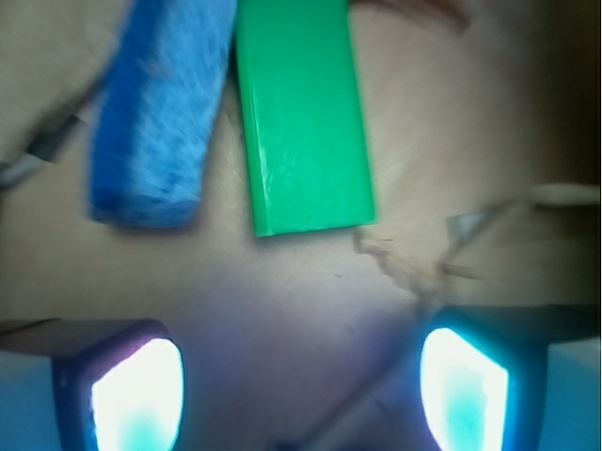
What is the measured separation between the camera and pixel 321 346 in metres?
0.082

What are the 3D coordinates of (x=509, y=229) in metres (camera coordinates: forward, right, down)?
(0.093, 0.069, 0.000)

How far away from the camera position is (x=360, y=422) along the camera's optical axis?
82mm

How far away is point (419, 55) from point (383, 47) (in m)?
0.012

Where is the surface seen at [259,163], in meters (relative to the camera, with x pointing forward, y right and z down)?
(0.070, -0.006, -0.015)

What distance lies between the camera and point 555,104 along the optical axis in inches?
3.87

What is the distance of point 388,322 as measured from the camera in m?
0.085

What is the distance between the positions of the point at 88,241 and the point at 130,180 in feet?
0.105

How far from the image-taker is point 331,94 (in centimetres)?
7.4

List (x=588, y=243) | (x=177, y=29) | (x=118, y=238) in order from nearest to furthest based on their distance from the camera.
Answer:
1. (x=177, y=29)
2. (x=118, y=238)
3. (x=588, y=243)

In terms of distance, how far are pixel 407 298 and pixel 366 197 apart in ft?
0.108

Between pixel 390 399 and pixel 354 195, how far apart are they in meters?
0.058

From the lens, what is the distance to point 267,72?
71 mm

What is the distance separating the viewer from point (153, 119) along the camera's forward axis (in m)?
0.055

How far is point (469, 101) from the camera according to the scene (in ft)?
0.306

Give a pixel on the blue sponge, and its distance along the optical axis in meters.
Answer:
(159, 114), 0.055 meters

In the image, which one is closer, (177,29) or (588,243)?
(177,29)

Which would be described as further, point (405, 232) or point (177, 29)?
point (405, 232)

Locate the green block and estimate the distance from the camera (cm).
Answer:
(301, 117), 7.2 cm
